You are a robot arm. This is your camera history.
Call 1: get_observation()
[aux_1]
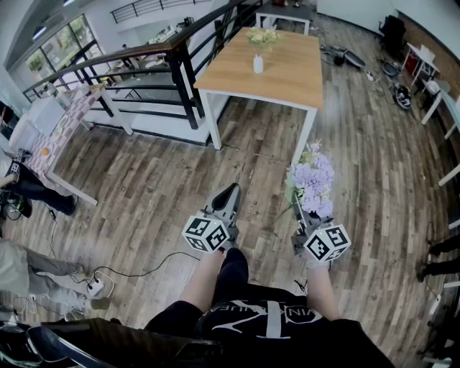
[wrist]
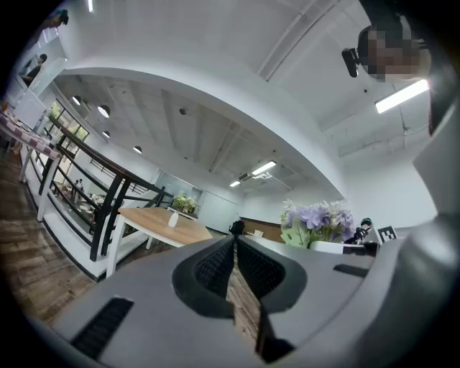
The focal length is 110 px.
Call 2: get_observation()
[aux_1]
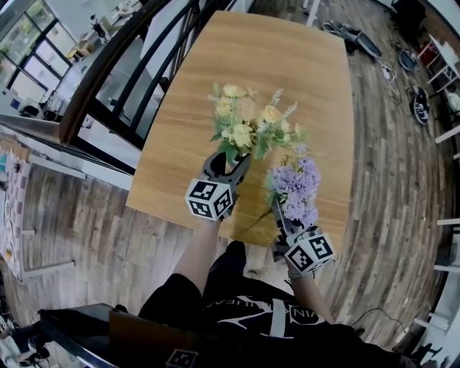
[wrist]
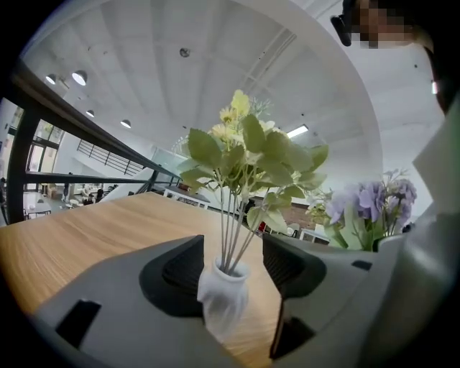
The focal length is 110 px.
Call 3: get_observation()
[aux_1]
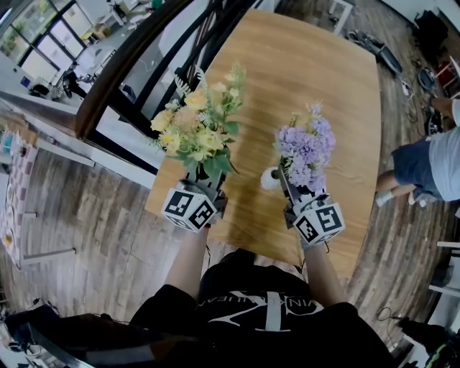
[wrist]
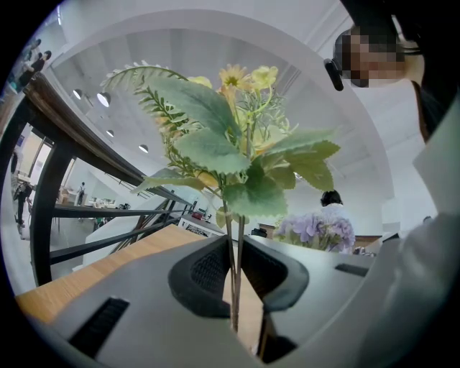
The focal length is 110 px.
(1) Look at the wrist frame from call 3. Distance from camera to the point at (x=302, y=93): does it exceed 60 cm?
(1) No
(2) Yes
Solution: 2
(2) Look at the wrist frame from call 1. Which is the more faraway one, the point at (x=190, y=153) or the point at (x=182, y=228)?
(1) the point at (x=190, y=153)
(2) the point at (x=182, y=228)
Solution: 1
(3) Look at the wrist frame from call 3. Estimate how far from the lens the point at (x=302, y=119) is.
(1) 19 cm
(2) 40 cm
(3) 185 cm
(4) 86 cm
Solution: 3
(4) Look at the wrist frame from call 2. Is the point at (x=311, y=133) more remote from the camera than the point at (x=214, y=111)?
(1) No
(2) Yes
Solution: 1
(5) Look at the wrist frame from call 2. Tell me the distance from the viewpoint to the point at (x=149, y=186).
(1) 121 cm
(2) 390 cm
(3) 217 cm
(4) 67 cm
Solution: 1
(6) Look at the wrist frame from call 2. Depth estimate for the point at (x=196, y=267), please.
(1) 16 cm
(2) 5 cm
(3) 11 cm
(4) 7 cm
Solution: 4
